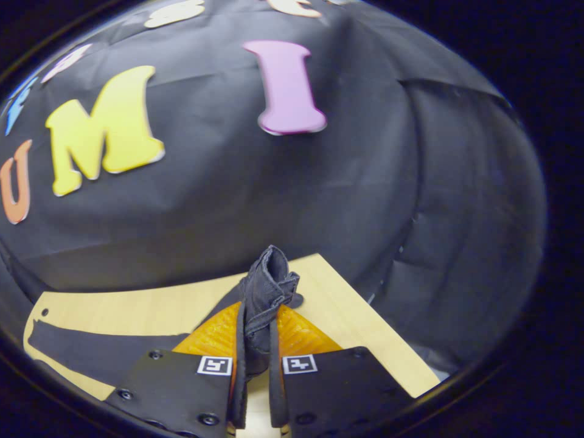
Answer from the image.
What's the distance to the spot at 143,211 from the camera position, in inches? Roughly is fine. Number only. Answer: 13
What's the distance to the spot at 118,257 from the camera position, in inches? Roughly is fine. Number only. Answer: 14
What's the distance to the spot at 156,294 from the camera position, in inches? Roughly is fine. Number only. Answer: 16
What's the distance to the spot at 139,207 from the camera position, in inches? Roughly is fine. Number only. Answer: 13
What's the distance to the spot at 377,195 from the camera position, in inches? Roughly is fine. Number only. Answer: 24
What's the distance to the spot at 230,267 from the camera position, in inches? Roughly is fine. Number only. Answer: 20
